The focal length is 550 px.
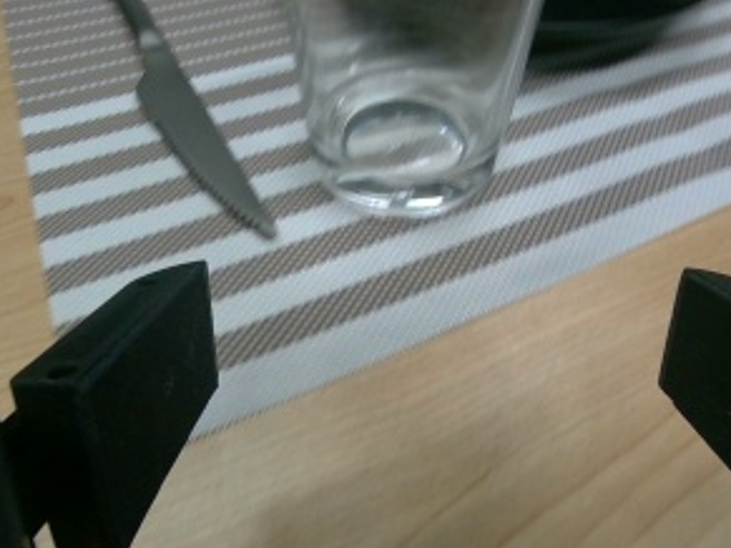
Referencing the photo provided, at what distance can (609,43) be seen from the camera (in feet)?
0.789

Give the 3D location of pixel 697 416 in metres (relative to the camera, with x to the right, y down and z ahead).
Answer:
(0.055, 0.024, 0.088)

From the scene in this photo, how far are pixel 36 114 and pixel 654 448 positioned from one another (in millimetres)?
236

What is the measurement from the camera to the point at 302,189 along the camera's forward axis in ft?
0.609

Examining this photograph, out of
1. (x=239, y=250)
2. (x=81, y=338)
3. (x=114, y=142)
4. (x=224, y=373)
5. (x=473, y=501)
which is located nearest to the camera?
(x=81, y=338)

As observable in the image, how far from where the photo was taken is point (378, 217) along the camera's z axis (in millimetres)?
178

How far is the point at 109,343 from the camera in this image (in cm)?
7.1

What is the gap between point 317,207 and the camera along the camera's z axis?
0.593 ft

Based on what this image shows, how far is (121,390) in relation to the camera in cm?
7.0

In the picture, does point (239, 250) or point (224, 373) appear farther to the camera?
point (239, 250)

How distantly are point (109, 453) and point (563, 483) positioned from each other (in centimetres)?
10.2

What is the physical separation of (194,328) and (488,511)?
7.9 centimetres

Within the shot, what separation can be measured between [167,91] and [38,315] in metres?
0.102

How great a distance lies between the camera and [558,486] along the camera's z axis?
126 millimetres

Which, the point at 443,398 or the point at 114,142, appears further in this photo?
the point at 114,142

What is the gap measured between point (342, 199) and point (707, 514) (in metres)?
0.132

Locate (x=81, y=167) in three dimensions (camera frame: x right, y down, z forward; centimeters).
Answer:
(-9.9, -3.7, 19.4)

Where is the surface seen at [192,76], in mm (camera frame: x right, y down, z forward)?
(-71, -81, 226)

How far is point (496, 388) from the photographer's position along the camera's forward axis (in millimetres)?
141

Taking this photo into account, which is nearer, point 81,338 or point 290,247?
point 81,338

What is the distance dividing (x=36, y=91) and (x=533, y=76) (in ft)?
0.660

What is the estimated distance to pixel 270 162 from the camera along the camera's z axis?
0.638ft

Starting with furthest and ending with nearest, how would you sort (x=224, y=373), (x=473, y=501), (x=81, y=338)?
1. (x=224, y=373)
2. (x=473, y=501)
3. (x=81, y=338)
